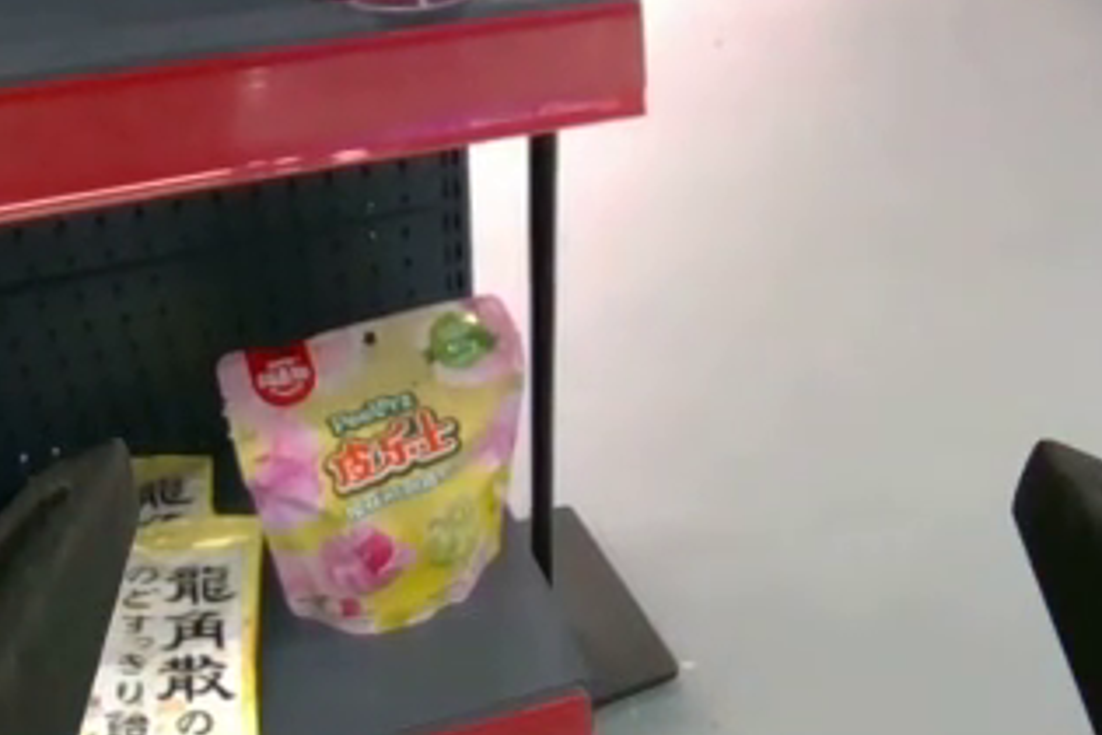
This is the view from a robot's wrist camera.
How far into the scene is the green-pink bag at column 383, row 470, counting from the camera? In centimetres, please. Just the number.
67.5
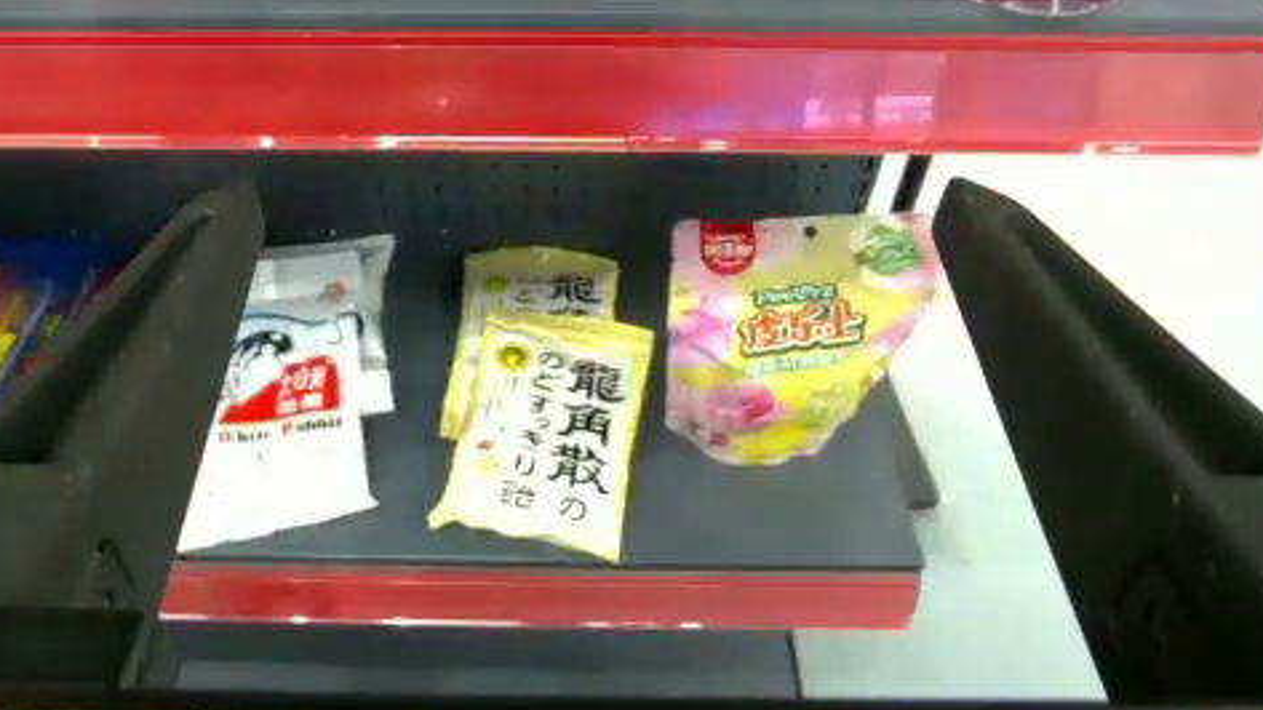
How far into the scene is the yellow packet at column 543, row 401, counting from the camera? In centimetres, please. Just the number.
65.9
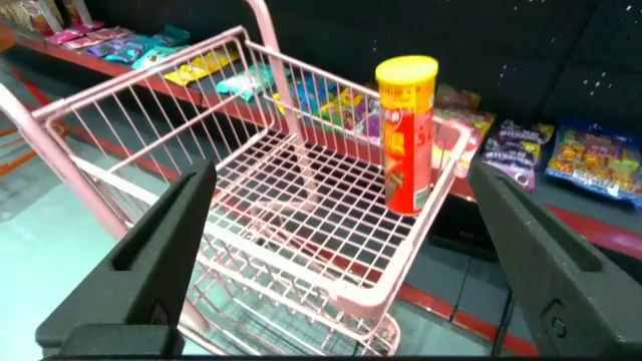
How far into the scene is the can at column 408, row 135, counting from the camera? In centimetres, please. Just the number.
40.2
